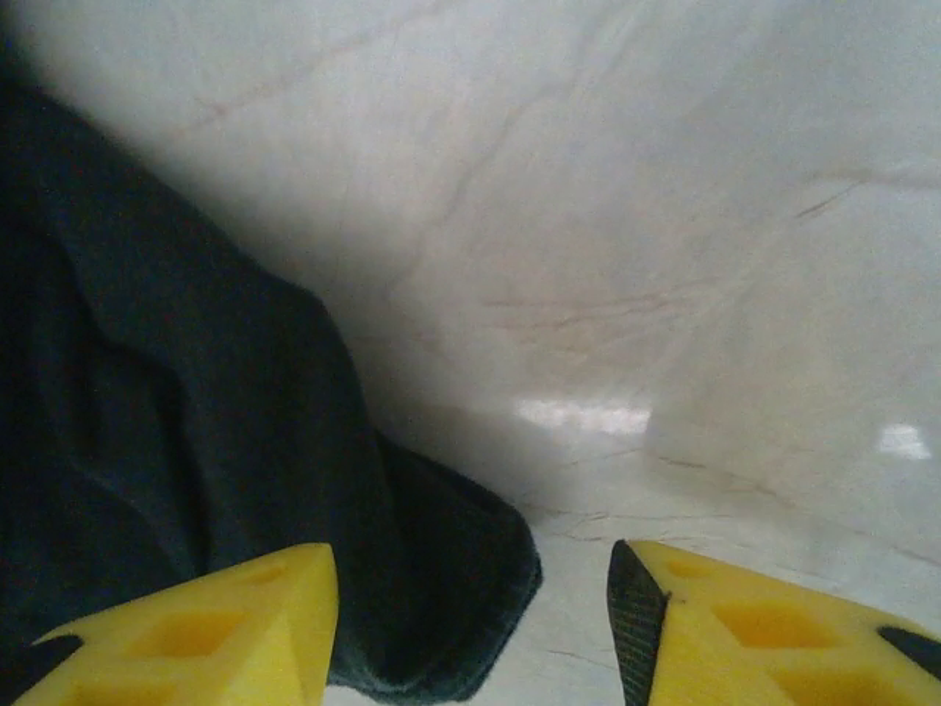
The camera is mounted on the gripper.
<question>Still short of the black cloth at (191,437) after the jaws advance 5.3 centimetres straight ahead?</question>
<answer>nope</answer>
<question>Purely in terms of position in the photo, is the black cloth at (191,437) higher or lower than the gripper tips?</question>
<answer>higher</answer>
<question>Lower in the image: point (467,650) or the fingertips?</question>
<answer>point (467,650)</answer>
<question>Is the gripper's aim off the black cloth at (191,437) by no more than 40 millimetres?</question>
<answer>nope</answer>
